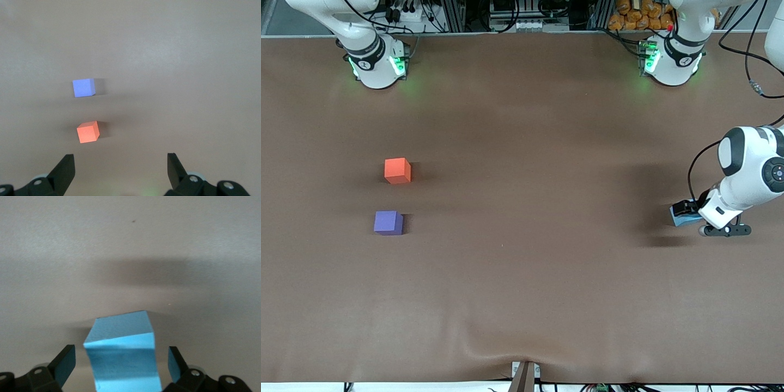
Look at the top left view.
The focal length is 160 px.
the orange block near (88, 131) physical width:
3.2 inches
the orange block near (88, 131) to the purple block near (83, 87) straight line:
6.4 inches
